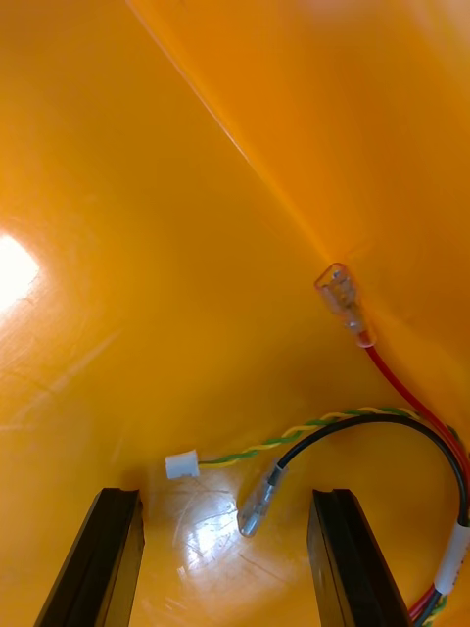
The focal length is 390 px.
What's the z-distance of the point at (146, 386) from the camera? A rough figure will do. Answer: About 10 cm.
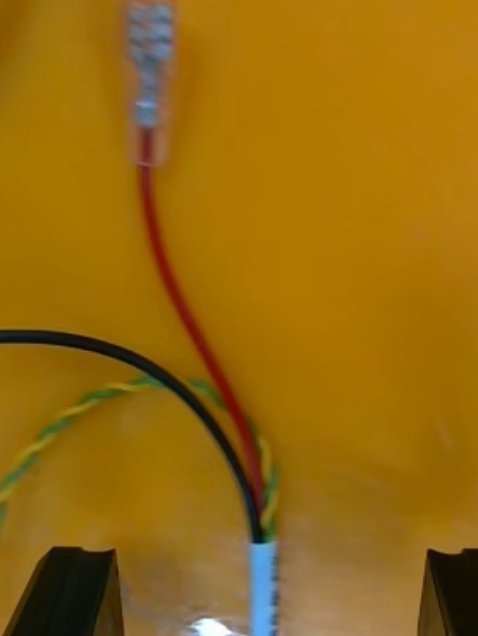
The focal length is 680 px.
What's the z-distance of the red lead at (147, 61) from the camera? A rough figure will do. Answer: About 9 cm.
